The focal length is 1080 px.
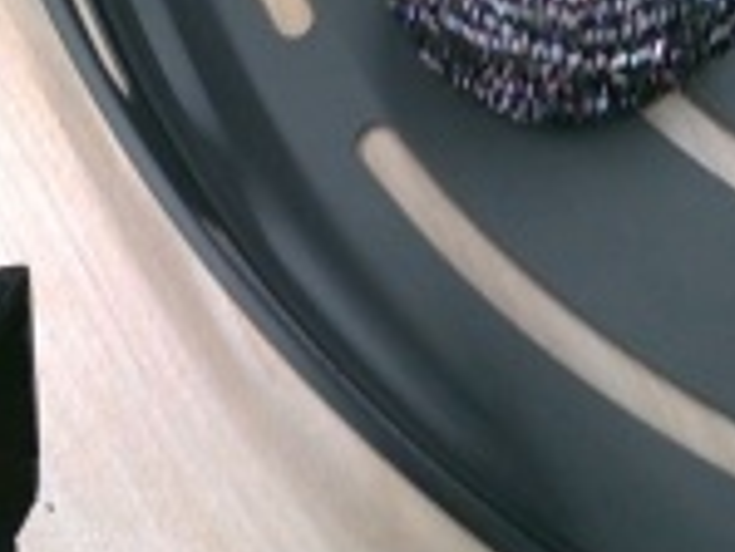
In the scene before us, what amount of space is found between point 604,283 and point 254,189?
0.202 ft

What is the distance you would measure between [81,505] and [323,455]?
0.044 metres

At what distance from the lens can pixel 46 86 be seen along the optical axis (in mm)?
192

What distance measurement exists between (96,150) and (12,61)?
0.024 metres

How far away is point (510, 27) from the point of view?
0.151 meters

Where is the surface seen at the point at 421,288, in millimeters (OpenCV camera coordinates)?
(9, 2, 184)

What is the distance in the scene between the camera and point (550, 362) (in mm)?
181

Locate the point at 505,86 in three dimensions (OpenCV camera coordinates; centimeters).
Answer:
(2.1, -2.9, 16.2)

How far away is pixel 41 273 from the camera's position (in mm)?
190

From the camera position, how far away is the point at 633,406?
181 millimetres

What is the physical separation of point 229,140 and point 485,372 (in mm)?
60

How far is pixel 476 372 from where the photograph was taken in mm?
182

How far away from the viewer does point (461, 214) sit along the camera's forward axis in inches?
7.26

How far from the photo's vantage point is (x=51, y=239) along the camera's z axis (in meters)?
0.190

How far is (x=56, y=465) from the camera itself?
187 millimetres

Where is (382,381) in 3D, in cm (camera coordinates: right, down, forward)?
(0.2, 1.8, 18.1)

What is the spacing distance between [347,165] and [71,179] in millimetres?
50
